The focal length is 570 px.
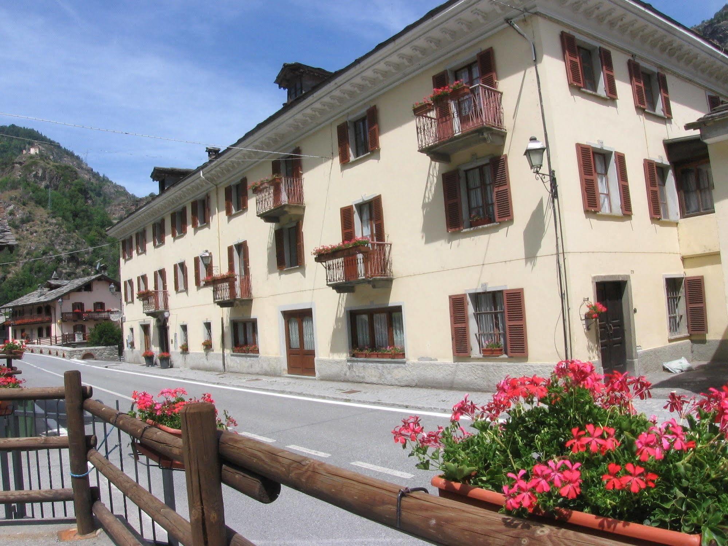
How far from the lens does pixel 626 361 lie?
43.7ft

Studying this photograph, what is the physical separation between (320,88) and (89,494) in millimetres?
15054

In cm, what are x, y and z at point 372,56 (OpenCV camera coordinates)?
(22, -591, 1548)

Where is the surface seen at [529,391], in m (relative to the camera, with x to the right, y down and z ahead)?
(0.79, 0.57, 2.72)

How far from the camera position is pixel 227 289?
2312 centimetres

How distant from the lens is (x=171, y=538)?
12.4 feet

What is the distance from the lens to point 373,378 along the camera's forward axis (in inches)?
651

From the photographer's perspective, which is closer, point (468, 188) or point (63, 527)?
point (63, 527)

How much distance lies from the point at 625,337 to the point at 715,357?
3.31 m

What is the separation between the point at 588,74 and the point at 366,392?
9712mm

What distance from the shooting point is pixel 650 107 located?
1555 cm

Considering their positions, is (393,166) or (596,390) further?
(393,166)

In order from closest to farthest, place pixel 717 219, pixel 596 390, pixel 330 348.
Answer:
pixel 596 390, pixel 717 219, pixel 330 348

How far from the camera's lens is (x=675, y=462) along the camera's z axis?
187cm

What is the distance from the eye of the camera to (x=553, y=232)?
1219 cm

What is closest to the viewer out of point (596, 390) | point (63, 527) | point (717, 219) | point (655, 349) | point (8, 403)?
point (596, 390)

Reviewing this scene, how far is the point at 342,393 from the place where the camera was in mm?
14836

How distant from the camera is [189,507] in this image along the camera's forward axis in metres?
2.49

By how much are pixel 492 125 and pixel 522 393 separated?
10886 millimetres

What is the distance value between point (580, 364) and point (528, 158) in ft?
32.2

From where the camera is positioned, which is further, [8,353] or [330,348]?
[330,348]

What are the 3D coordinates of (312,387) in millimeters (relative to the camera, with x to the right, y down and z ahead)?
(-1519, 3370, 16688)

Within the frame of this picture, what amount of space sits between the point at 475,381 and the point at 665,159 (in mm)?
8146
